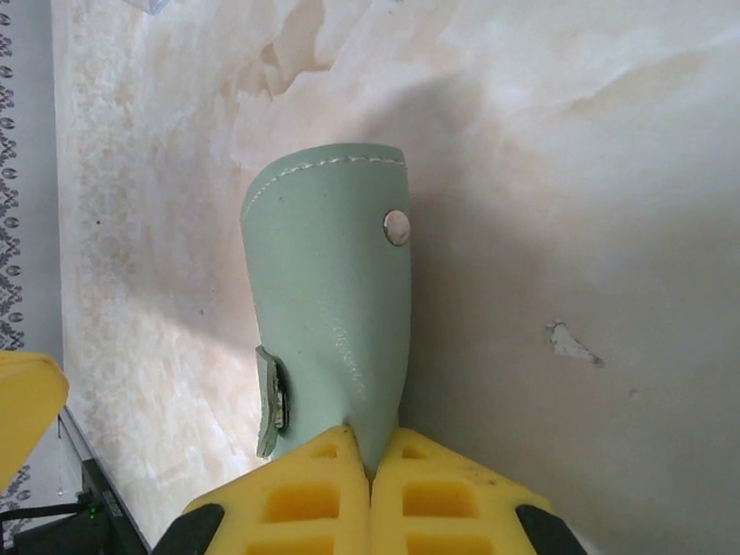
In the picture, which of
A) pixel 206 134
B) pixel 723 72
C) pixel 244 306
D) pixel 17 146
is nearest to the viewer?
pixel 723 72

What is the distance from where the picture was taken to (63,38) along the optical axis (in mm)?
462

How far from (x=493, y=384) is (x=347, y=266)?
44 mm

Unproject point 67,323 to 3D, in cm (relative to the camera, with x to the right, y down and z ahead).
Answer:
(-34.8, 4.7, 51.9)

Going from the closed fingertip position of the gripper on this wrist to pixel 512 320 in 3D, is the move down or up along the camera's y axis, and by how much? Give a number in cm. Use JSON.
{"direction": "up", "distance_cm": 2.7}

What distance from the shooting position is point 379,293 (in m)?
0.080

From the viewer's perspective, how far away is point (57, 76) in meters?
0.505

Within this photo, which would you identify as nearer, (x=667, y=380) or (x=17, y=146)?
(x=667, y=380)

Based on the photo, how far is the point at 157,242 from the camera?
0.265 metres

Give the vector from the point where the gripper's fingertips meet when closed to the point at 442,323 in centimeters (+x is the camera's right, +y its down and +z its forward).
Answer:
(1.7, -2.5, 1.7)

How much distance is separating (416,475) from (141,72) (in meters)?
0.297

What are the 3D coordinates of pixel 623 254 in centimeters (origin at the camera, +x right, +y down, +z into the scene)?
(4.4, -0.5, 7.9)

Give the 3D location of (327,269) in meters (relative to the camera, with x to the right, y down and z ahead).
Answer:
(-0.008, -0.002, 0.082)

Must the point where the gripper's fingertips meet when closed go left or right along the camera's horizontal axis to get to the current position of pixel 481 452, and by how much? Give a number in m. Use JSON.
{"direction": "right", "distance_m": 0.025}

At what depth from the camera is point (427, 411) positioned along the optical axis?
115mm

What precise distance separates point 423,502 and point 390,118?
0.302 ft

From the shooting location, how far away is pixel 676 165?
0.072 meters

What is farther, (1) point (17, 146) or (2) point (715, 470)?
(1) point (17, 146)

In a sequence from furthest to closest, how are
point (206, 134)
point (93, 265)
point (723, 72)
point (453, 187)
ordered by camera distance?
point (93, 265), point (206, 134), point (453, 187), point (723, 72)

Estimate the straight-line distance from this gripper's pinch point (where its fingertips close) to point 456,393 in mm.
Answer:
26

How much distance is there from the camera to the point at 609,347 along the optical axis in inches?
3.20

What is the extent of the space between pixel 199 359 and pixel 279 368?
5.37 inches

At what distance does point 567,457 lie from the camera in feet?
0.288

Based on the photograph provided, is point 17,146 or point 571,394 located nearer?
point 571,394

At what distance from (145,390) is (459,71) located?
0.284 metres

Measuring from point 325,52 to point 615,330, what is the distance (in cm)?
11.4

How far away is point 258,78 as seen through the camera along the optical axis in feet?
0.560
